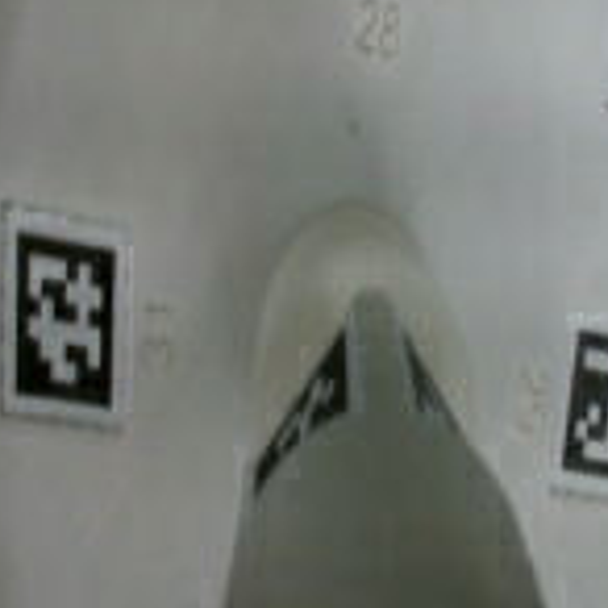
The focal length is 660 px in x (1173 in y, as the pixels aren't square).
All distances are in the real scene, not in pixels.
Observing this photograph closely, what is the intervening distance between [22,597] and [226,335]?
57 mm

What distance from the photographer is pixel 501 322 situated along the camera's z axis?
14.6 centimetres

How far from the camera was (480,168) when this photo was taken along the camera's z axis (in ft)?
0.463

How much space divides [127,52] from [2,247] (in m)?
0.035

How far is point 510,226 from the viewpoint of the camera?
0.143 metres

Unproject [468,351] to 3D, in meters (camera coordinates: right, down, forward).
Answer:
(0.037, 0.006, 0.147)

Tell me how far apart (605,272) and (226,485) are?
0.089 m

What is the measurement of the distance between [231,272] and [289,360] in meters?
0.016

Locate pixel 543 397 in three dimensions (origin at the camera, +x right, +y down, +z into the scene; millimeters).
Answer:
(55, 12, 148)

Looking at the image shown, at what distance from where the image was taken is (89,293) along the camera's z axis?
14.3 centimetres

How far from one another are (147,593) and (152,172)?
0.054 m

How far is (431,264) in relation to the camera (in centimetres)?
14.4

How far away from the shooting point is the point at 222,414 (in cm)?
14.7

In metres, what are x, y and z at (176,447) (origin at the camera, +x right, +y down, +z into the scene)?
(-0.028, 0.018, 0.148)

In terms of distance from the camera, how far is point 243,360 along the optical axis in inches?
5.73

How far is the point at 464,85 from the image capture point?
0.139 metres

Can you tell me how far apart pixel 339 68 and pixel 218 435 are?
0.052 metres

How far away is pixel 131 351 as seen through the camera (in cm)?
14.5
